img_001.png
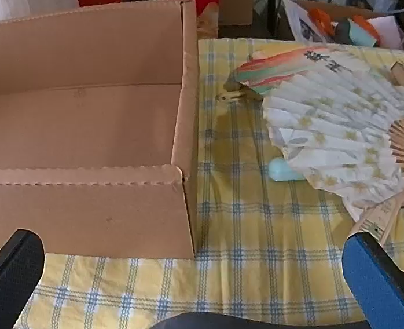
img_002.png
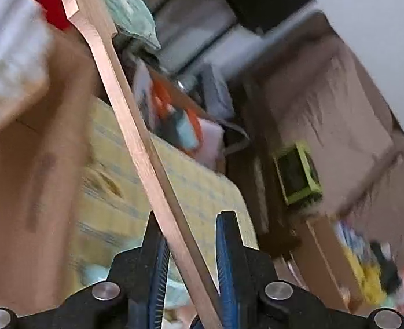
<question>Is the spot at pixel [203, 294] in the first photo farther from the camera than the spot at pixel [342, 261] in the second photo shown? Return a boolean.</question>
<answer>false</answer>
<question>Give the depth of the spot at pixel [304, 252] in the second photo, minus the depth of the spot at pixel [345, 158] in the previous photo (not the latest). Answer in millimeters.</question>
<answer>787 millimeters</answer>
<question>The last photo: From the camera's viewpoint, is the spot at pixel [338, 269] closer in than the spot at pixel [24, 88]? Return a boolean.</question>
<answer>false</answer>
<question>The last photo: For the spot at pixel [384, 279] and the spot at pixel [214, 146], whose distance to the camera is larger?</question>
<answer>the spot at pixel [384, 279]</answer>
